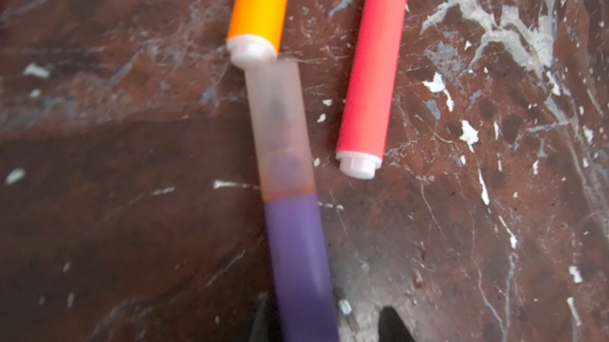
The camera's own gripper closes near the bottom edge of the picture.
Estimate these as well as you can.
(1) How far off is the purple pen located at column 300, row 278 from the hand's fingertips?
Solution: Approximately 0.015 m
